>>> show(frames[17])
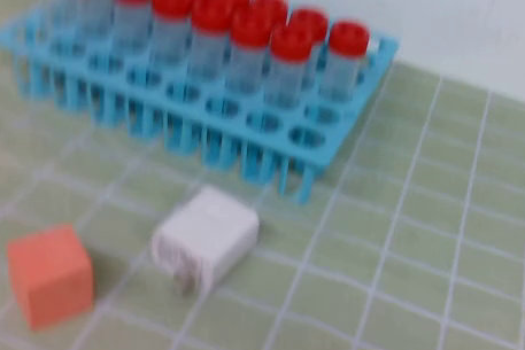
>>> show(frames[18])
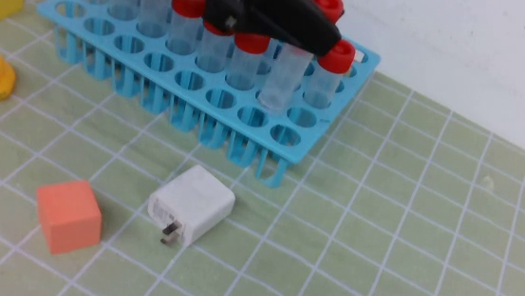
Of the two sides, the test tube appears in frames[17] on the right.
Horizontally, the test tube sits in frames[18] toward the left.
